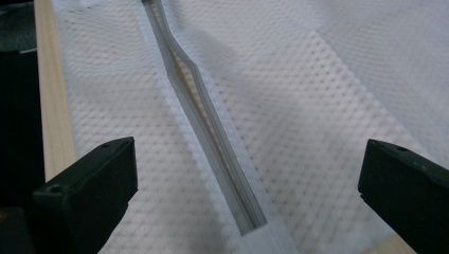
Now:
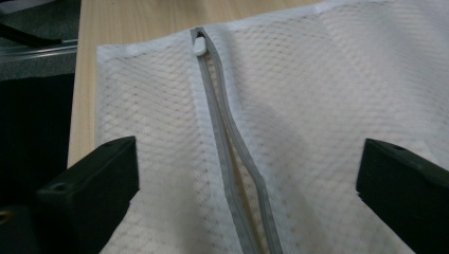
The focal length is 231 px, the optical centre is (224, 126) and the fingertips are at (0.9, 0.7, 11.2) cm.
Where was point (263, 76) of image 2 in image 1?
[198, 11]
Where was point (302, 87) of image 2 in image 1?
[230, 15]
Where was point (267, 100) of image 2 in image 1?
[202, 26]
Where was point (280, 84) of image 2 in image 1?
[212, 15]
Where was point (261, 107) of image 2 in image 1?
[198, 31]
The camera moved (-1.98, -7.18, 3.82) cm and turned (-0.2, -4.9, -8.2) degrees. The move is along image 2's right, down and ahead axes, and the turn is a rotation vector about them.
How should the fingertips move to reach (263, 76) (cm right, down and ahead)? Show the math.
Match in image 1: (198, 11)
Lens distortion: small
Without the rotation = (198, 11) rotated by (0.2, 4.9, 8.2) degrees = (234, 9)
Parallax in y = 9 - 76 = -67 px
Pixels from centre = 9 - 126 = -117 px
Depth = (focal length * move down - pixels from centre * move ahead) / parallax = (231 * (-7.18) - (-117) * 3.82) / (-67) = (-1658.58 - (-446.94)) / (-67) = -1211.64 / (-67) = 18.1 cm
Right of the camera = (x - centre x) * depth / focal length = (263 - 224) * 18.1 / 231 = 3.1 cm
Down from the camera = (y - centre y) * depth / focal length = (76 - 126) * 18.1 / 231 = -3.9 cm
Offset = (right, down, depth) - fingertips = (3.1, -3.9, 18.1) - (0.9, 0.7, 11.2) = (2.2, -4.6, 6.9) cm
Between the fingers? no
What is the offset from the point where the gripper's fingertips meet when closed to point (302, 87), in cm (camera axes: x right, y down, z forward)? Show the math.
Match in image 1: (230, 15)
Lens distortion: small
Without the rotation = (230, 15) rotated by (0.2, 4.9, 8.2) degrees = (266, 16)
Parallax in y = 16 - 87 = -71 px
Pixels from centre = 16 - 126 = -110 px
Depth = (focal length * move down - pixels from centre * move ahead) / parallax = (231 * (-7.18) - (-110) * 3.82) / (-71) = (-1658.58 - (-420.2)) / (-71) = -1238.38 / (-71) = 17.4 cm
Right of the camera = (x - centre x) * depth / focal length = (302 - 224) * 17.4 / 231 = 5.9 cm
Down from the camera = (y - centre y) * depth / focal length = (87 - 126) * 17.4 / 231 = -2.9 cm
Offset = (right, down, depth) - fingertips = (5.9, -2.9, 17.4) - (0.9, 0.7, 11.2) = (5.0, -3.6, 6.2) cm
Between the fingers? no
